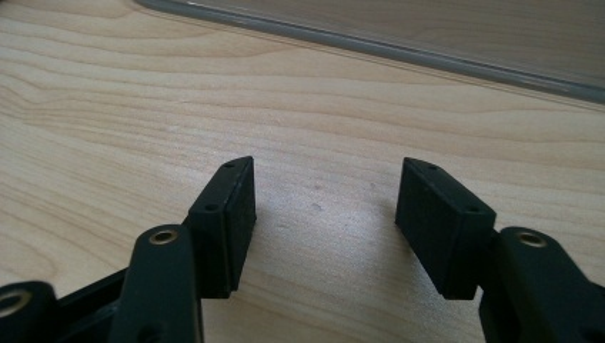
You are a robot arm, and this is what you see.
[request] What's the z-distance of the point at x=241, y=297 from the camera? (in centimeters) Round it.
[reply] about 10 cm
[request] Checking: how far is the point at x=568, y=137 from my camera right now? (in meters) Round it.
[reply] about 0.13 m
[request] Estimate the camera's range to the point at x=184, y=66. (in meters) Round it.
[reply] about 0.15 m
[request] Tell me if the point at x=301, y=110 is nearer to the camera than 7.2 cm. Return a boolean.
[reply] false
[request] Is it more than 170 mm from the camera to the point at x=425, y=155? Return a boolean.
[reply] false
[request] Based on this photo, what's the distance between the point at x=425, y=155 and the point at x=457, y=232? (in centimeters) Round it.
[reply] about 6 cm
